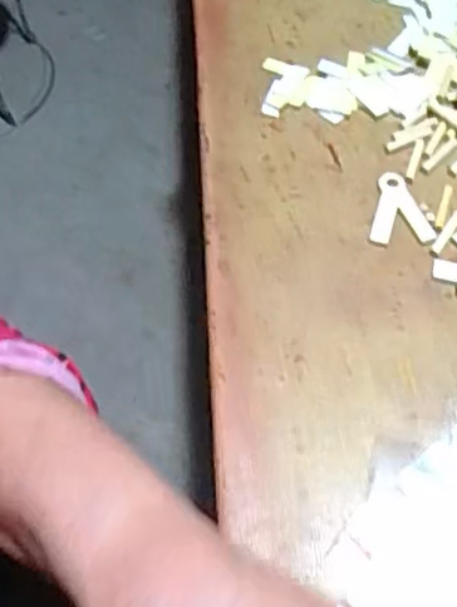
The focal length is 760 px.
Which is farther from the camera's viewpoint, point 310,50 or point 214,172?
point 310,50

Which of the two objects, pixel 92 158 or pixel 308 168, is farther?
pixel 92 158

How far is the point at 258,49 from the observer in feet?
1.464

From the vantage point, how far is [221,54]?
0.443m

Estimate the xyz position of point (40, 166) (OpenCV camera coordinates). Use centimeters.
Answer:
(-32.5, -24.2, 132.5)

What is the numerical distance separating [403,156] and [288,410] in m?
0.159

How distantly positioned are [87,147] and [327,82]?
94.9 centimetres

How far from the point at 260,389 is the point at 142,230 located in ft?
3.442

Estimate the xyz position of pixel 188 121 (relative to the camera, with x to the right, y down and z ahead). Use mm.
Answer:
(-70, -324, 1316)

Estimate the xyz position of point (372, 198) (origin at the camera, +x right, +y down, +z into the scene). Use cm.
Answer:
(7.4, -5.4, 38.1)

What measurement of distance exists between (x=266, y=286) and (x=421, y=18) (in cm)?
22.0

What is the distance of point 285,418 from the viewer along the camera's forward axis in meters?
0.320

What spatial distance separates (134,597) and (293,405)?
12.9 centimetres

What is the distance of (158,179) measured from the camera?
1303 mm

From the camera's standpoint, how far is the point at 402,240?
368mm

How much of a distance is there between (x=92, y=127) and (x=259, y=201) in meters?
1.042

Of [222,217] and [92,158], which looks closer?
[222,217]

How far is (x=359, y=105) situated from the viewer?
414mm

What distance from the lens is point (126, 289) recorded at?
55.45 inches

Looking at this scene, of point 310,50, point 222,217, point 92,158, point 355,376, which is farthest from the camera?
point 92,158

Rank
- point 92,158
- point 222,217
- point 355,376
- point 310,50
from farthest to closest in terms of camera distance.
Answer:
point 92,158, point 310,50, point 222,217, point 355,376

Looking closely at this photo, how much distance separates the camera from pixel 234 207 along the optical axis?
0.379 m

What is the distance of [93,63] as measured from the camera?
1435 mm
